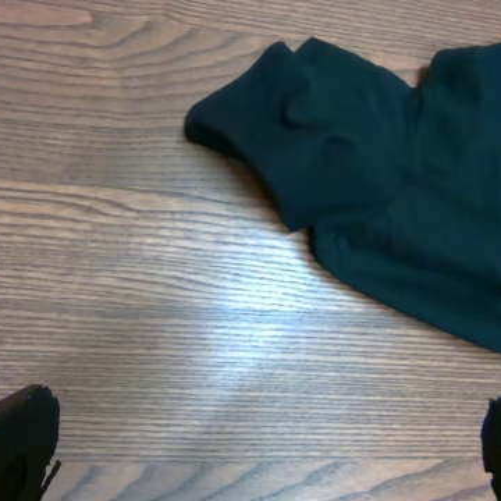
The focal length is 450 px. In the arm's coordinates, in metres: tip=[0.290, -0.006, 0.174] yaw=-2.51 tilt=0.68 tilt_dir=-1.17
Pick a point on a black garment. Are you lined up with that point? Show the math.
Black garment: pixel (500, 189)
Going straight down, the gripper lands at: (215, 368)
Gap right in the image ≈ 0.202 m
Gap up in the image ≈ 0.126 m
Image right, in the arm's axes = (cos(yaw), sin(yaw)) = (cos(-2.51), sin(-2.51)) = (-0.807, -0.590)
Image up, in the arm's axes = (-sin(yaw), cos(yaw)) = (0.590, -0.807)
Move = gap right × image right + gap up × image up = 0.202 × (-0.807, -0.590) + 0.126 × (0.590, -0.807) = (-0.089, -0.221) m
Target = tip + move = (0.290, -0.006) + (-0.089, -0.221) = (0.201, -0.227) m
Length of the move = √((-0.089)² + (-0.221)²) = 0.238 m
Lined up (within 0.02 m)? 0.238 ≥ 0.02, so no
